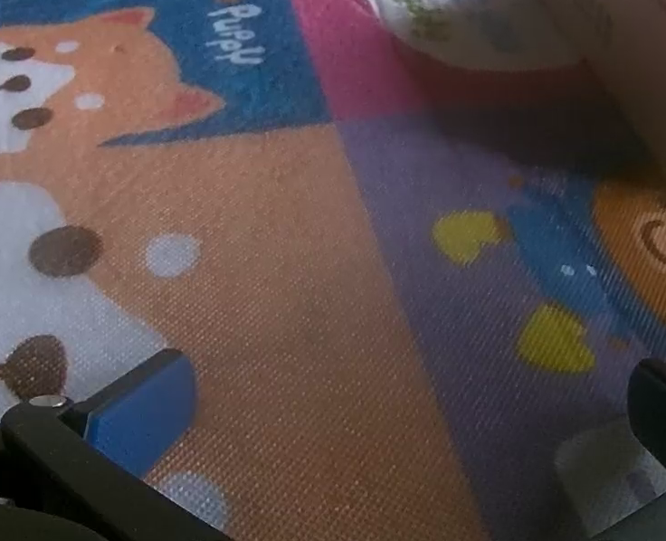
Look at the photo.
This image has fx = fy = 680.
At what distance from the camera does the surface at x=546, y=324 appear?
Approximately 17.1 centimetres.
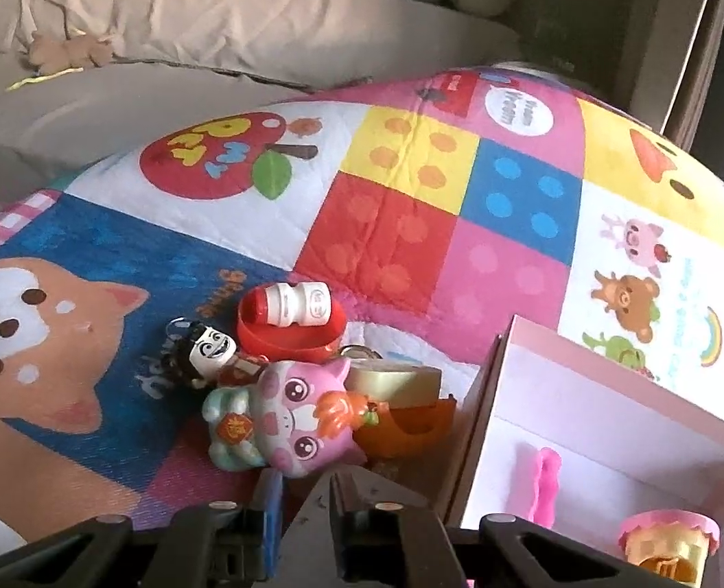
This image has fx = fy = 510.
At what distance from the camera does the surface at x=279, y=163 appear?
Approximately 38.6 centimetres.
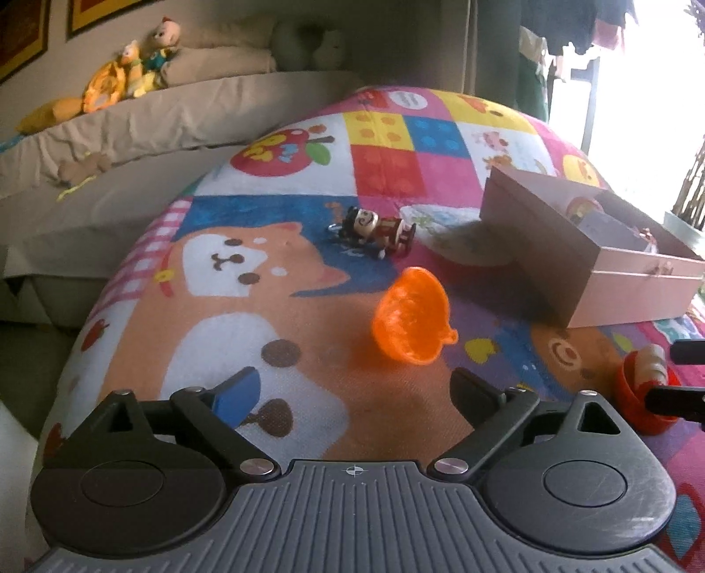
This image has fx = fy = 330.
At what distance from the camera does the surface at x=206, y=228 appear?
Approximately 30.4 centimetres.
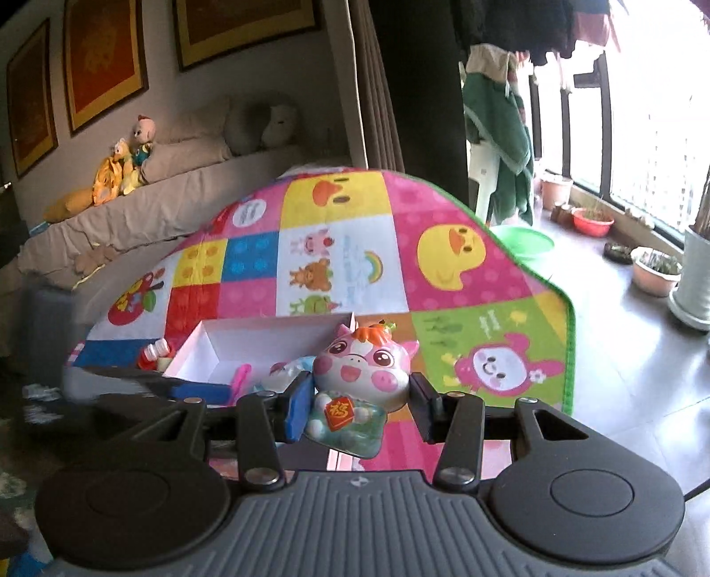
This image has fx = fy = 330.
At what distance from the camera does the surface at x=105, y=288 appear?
Approximately 94.8 centimetres.
